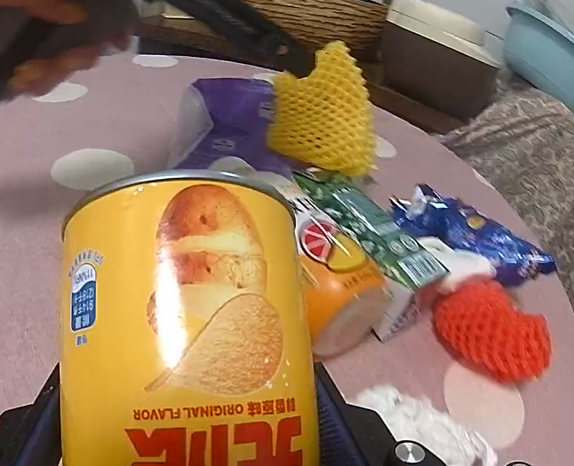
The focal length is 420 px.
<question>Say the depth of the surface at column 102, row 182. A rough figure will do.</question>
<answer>Approximately 31 cm.</answer>
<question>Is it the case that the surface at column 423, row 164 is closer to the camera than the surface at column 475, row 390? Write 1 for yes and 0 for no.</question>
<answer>0</answer>
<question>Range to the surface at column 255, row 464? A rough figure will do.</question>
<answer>Approximately 7 cm.</answer>
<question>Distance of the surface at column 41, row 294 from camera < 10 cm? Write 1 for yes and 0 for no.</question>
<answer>0</answer>
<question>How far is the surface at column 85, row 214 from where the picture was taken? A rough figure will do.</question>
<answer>Approximately 9 cm.</answer>
